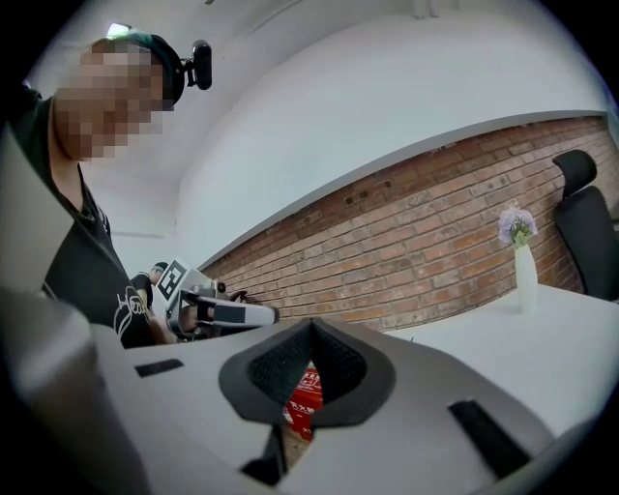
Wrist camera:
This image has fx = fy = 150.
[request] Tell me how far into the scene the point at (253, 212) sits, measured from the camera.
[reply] 0.826m.
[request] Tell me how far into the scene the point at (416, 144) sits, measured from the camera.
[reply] 0.423m.
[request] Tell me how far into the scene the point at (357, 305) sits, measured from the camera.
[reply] 0.641m.
